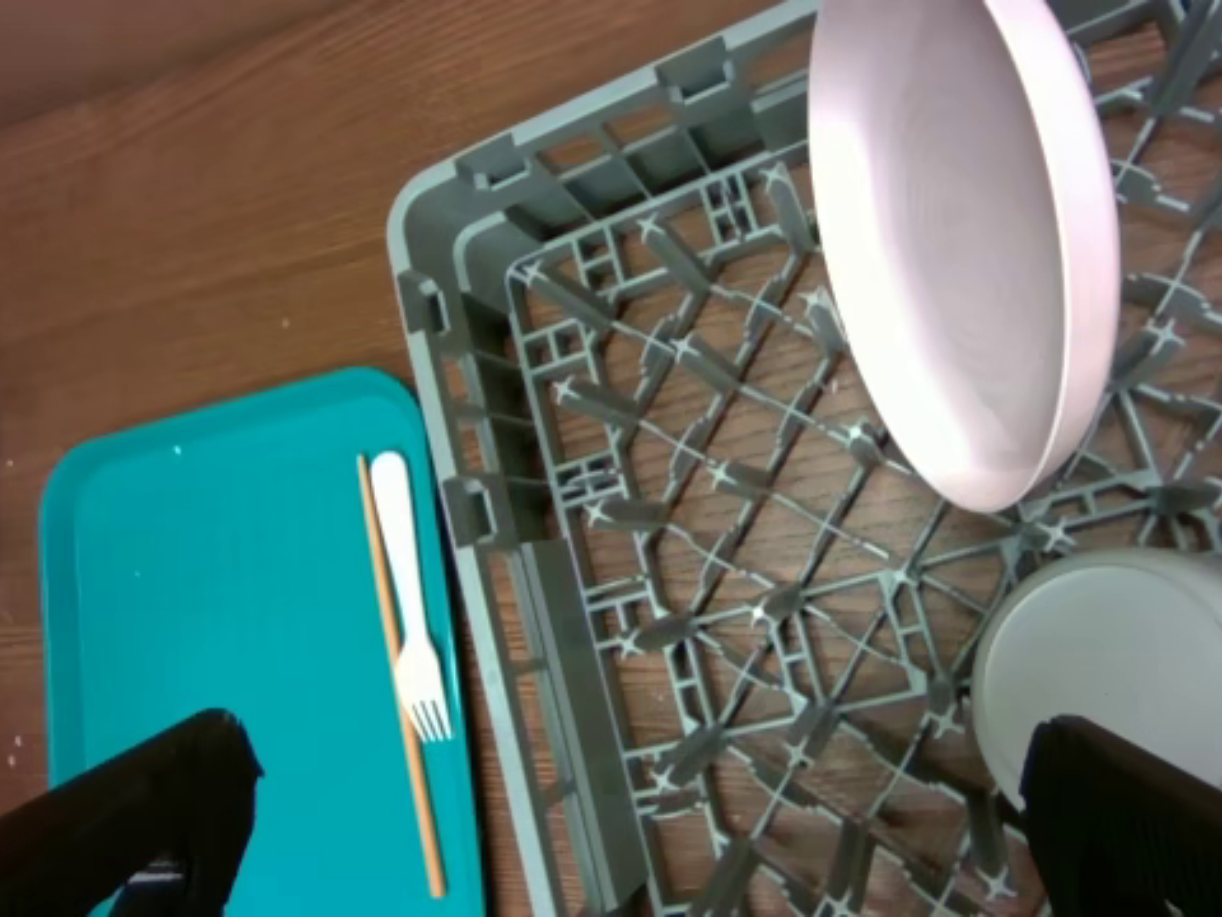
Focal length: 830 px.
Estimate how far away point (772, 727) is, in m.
0.37
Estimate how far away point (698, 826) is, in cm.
38.3
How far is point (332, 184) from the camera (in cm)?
50.7
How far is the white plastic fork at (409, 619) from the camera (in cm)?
45.0
